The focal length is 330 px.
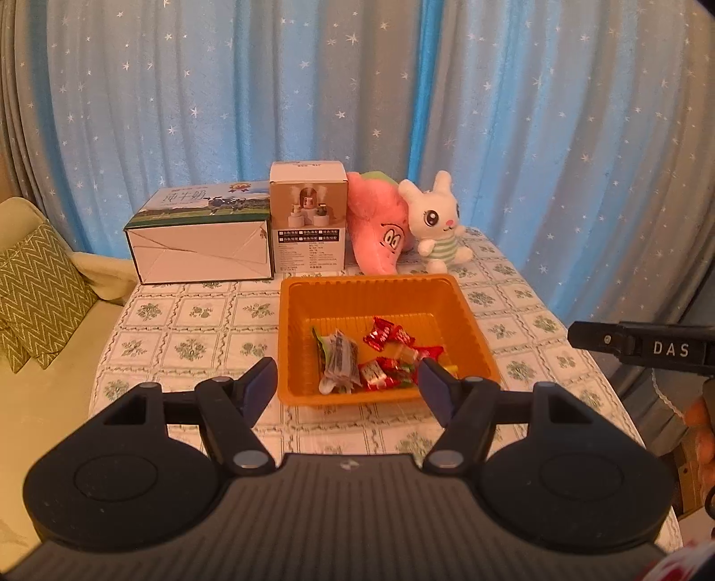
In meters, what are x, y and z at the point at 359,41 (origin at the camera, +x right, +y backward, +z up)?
(0.023, -0.616, 0.548)

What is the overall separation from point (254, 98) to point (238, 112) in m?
0.057

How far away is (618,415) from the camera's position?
37.7 centimetres

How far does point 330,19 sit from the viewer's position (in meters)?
0.593

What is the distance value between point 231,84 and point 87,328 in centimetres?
91.0

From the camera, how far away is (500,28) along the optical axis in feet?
1.706

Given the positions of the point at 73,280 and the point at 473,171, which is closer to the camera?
the point at 473,171

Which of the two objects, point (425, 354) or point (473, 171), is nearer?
point (425, 354)

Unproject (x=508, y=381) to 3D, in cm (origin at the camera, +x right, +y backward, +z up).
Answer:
(24.2, -45.0, -15.1)

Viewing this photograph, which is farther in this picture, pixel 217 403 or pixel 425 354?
pixel 425 354

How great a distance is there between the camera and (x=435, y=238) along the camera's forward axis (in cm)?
60.9

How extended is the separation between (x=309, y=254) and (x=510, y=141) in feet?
1.948

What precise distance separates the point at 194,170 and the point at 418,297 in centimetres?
70.6

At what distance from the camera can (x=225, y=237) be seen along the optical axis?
54.7 cm

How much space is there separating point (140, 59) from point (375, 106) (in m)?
0.682

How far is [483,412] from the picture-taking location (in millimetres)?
78

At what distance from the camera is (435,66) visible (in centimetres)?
60.7

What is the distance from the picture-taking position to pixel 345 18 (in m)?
0.586

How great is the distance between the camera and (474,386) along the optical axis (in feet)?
0.312

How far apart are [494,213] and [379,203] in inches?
17.55

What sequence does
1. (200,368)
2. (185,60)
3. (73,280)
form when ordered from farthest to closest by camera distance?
(73,280)
(185,60)
(200,368)

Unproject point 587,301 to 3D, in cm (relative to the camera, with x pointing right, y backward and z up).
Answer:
(90.6, -103.6, -7.1)

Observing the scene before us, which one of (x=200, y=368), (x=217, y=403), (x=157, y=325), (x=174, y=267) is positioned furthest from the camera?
(x=174, y=267)
